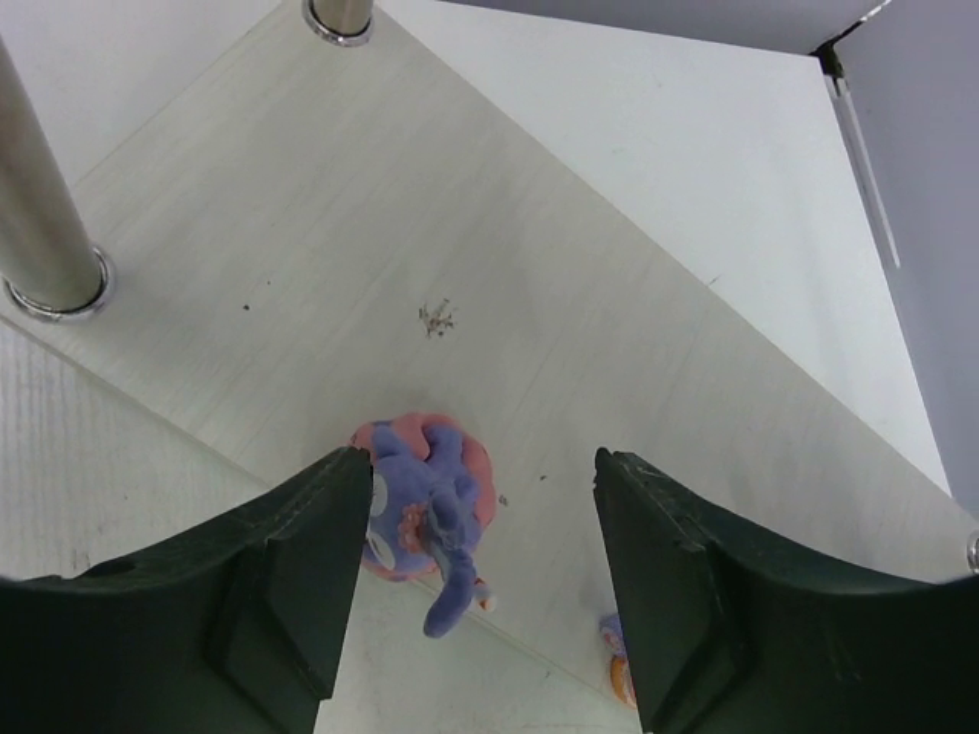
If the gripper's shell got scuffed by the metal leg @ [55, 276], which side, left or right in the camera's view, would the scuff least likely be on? Right
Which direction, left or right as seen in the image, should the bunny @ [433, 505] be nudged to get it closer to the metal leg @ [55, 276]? Left
